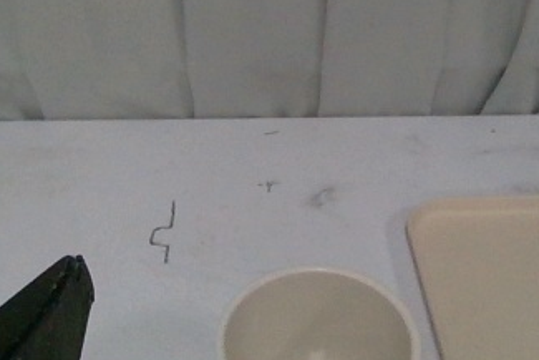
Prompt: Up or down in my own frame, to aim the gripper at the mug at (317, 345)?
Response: It's down in the gripper's frame.

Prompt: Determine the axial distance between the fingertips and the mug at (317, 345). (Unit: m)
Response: 0.185 m or so.

